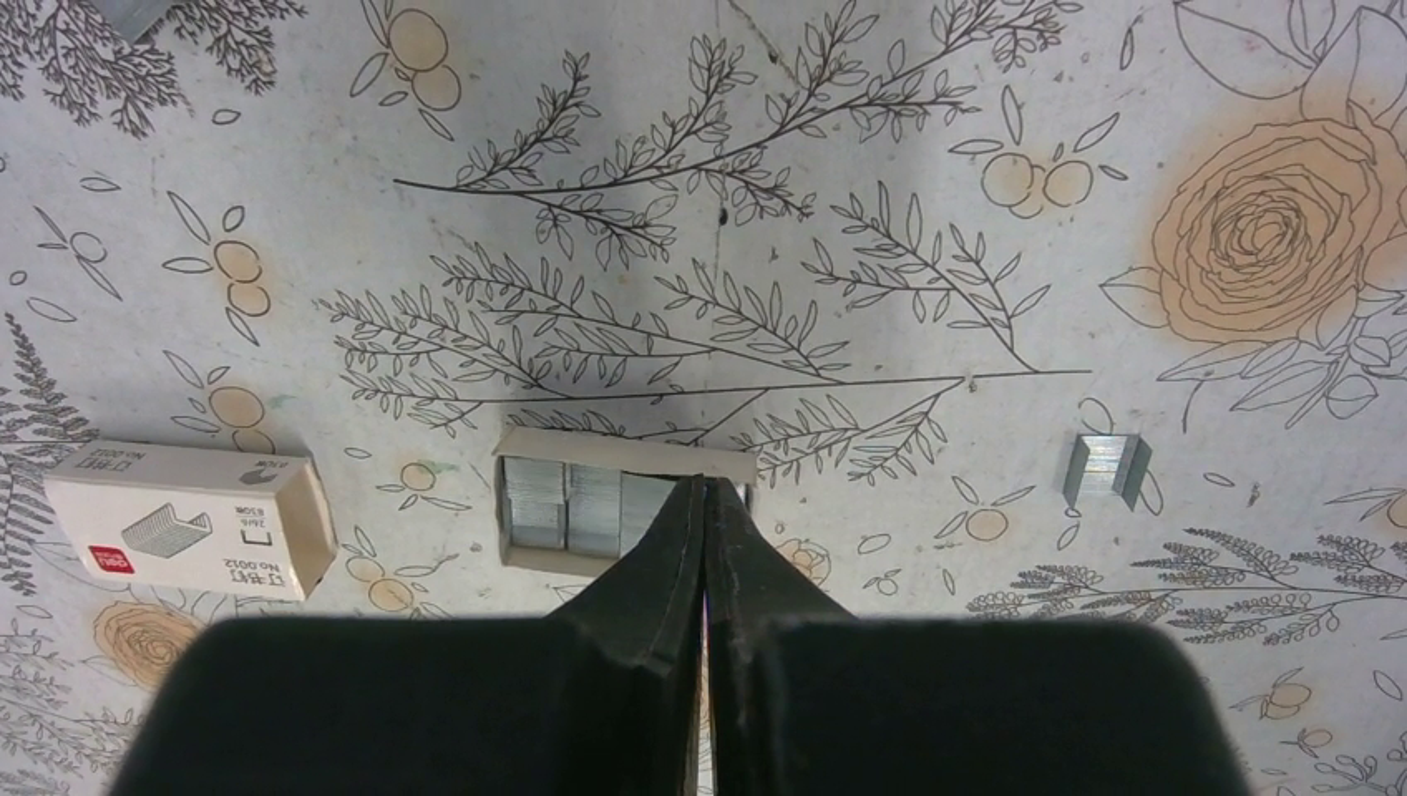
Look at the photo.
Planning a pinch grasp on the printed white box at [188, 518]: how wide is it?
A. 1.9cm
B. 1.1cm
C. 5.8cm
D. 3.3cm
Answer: D
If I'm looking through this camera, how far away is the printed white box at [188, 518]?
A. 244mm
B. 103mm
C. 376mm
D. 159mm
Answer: D
